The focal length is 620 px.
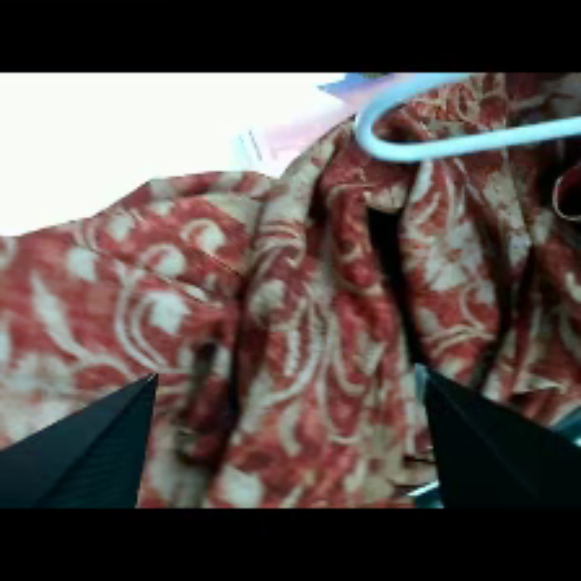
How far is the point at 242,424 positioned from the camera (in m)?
0.299

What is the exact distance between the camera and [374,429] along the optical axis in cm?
35.7

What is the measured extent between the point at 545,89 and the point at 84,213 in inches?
11.90

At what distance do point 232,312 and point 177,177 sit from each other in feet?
0.350

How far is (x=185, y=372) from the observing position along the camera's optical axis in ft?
1.027

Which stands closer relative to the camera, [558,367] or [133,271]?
[133,271]

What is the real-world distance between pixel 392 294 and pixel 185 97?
177 mm

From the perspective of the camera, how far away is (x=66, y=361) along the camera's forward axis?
0.287 metres

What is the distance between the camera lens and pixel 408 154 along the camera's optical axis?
0.345 meters

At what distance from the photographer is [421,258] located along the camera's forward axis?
0.358 metres

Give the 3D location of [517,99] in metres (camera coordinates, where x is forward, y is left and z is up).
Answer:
(0.423, -0.167, 0.136)

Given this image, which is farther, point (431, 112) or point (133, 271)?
point (431, 112)

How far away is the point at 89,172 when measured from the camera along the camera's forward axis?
36.4cm

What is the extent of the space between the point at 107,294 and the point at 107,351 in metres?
0.027

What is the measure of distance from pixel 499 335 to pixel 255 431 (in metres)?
0.180

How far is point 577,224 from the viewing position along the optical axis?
37.7cm

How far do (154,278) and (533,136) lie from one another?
25.2 centimetres

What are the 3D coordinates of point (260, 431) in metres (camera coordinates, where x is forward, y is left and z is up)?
(0.298, 0.005, -0.063)

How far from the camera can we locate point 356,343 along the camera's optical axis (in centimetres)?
33.4

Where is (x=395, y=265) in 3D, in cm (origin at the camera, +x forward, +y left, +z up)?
(37.3, -7.4, 2.1)
